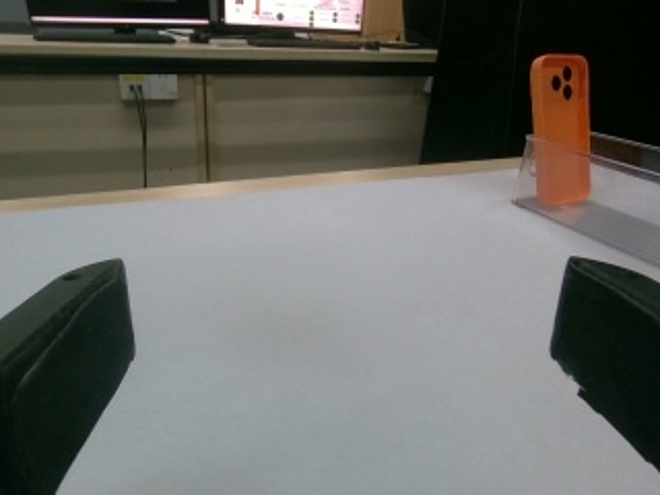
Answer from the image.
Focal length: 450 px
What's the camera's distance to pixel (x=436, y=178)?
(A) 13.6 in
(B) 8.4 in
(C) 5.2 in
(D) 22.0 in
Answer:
D
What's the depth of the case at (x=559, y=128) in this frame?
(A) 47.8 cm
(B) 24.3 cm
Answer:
A
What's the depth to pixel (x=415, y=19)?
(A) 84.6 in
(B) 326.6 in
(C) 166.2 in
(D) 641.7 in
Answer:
A
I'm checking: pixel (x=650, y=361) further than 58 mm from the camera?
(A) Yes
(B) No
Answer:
A
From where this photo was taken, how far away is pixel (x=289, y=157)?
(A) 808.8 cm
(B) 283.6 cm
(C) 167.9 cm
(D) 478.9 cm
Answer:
C
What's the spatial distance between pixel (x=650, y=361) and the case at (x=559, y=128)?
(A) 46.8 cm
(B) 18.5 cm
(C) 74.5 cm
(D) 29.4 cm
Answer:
A
